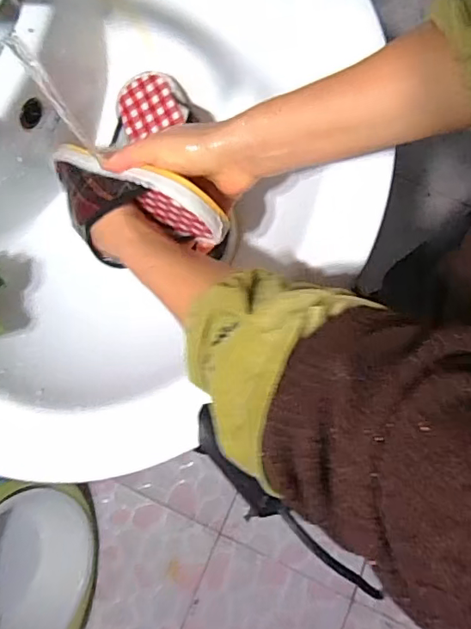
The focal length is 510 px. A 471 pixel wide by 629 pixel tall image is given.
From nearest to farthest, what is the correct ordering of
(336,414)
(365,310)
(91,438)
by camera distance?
1. (336,414)
2. (365,310)
3. (91,438)

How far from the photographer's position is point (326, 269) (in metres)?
0.384

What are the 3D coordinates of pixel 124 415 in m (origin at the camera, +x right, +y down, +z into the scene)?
(-0.083, 0.069, 0.399)

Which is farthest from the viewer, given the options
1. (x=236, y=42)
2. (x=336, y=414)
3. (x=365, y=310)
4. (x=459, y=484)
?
(x=236, y=42)

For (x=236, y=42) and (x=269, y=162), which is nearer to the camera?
(x=269, y=162)

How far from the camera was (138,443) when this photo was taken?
39.4 centimetres

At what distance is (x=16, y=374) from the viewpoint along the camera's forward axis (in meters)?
0.425

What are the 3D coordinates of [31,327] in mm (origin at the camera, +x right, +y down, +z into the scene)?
(-184, 7, 466)

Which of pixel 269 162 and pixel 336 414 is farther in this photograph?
pixel 269 162

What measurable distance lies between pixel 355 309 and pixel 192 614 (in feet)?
3.750

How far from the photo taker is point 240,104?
488mm

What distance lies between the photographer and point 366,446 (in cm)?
19.5

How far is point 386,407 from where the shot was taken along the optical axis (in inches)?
7.63

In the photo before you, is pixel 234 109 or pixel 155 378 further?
pixel 234 109

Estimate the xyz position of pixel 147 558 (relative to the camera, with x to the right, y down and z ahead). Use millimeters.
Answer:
(-191, 500, 1221)

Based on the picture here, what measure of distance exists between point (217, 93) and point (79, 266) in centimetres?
22.9

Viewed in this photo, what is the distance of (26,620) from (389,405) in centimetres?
118.1

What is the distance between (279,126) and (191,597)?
115.2 cm

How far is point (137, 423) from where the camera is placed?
1.308ft

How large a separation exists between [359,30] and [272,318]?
30.2 cm

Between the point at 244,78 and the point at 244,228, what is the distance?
0.151 metres

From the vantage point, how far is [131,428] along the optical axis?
15.66 inches

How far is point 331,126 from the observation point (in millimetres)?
312
